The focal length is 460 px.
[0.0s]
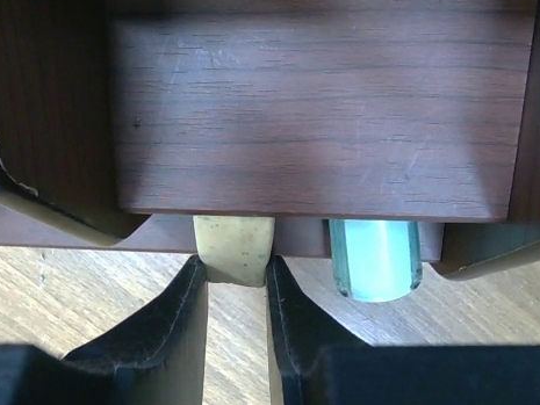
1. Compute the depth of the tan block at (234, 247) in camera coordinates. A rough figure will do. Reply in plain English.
The tan block at (234, 247) sits about 13 cm away.
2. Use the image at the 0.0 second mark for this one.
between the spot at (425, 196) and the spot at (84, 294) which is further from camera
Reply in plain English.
Farther: the spot at (84, 294)
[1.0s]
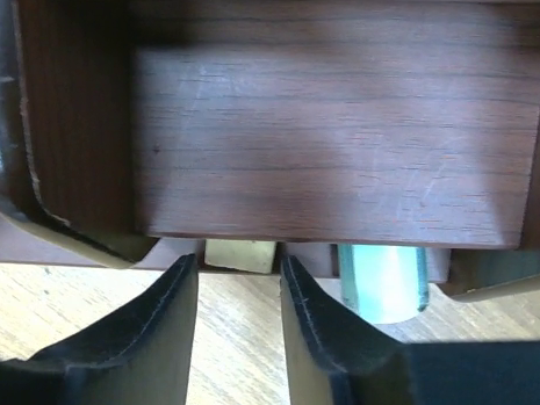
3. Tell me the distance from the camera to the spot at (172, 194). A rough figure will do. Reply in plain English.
It's roughly 11 cm from the lens.
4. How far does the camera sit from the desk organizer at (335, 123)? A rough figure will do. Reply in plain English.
Depth: 10 cm.
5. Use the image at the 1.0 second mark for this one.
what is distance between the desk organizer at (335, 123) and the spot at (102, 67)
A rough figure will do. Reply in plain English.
That's roughly 5 cm.
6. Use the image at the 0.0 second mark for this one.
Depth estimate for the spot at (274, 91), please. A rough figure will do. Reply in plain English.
The camera is 10 cm from the spot at (274, 91).
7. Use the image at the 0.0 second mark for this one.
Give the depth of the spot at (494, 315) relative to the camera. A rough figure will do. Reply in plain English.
Estimated at 20 cm.
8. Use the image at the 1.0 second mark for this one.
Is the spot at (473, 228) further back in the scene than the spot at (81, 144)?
Yes.
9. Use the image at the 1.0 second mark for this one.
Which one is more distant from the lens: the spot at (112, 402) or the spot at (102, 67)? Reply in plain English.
The spot at (102, 67) is the farther one.
